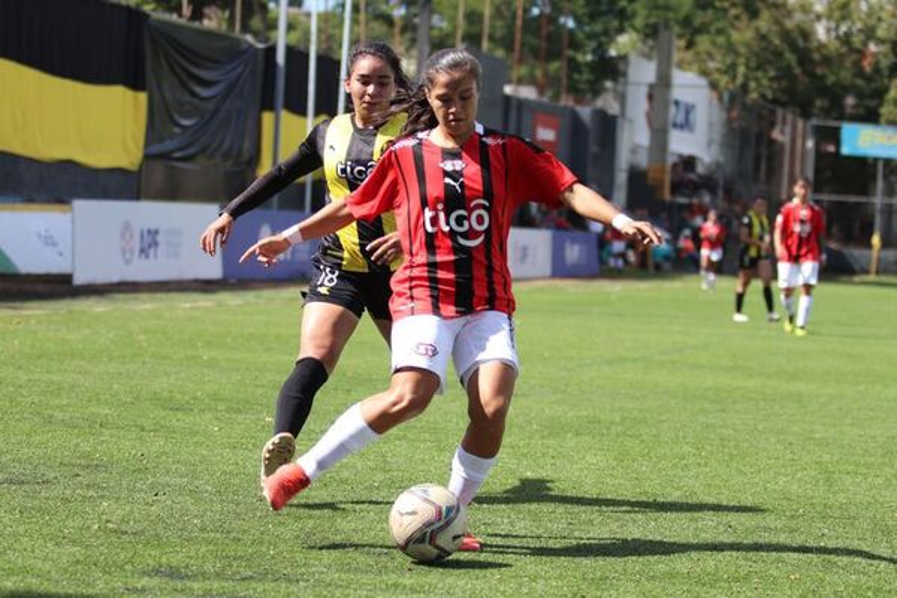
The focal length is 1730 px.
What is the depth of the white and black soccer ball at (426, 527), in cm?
667.6
